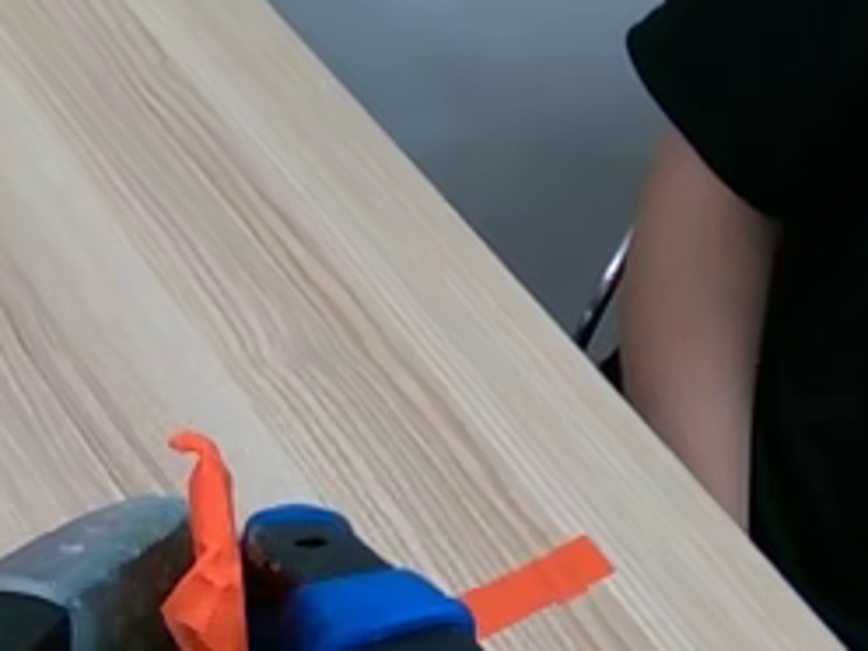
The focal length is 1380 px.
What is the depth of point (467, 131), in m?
1.011
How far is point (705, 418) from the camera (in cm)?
73.1
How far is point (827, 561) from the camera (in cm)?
71.9
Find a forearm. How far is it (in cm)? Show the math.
Position in the image: (694, 306)
Edge pixels: (625, 319), (761, 333)
Size in pixels = sqrt((761 - 625)^2 + (333 - 319)^2) = 137 px
True size ≈ 7.4 cm
Depth = focal length * true size / size in pixels = 1380 * 7.4 / 137 = 74.5 cm
